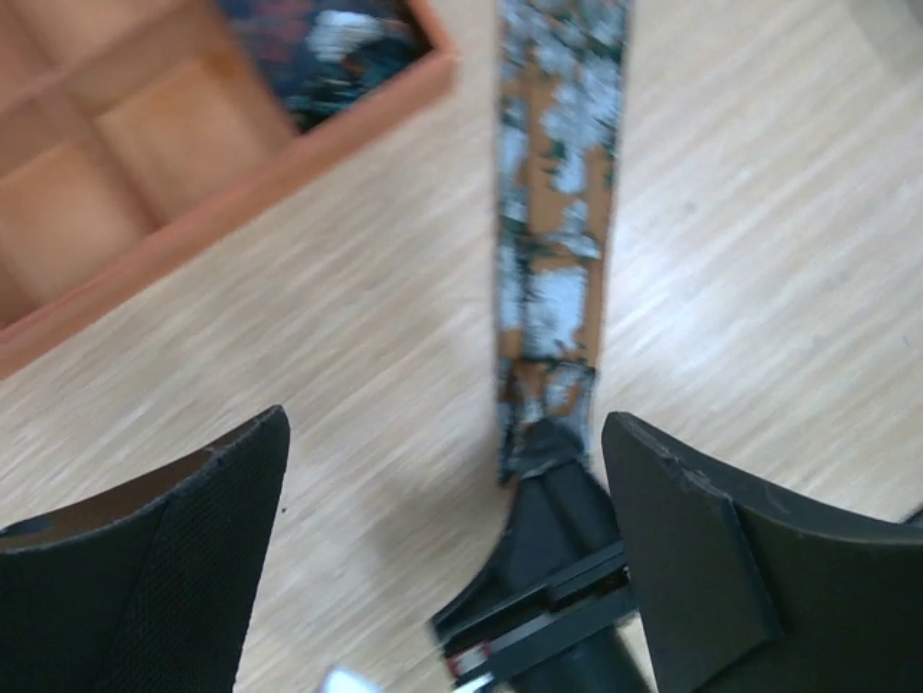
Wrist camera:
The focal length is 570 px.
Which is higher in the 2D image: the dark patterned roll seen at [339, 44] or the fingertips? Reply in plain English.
The dark patterned roll seen at [339, 44] is higher in the 2D image.
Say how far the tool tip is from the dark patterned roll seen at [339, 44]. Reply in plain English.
The gap from the gripper tips to the dark patterned roll seen at [339, 44] is around 17.3 cm.
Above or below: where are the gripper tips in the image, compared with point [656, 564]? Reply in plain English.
In the image, the gripper tips are above point [656, 564].
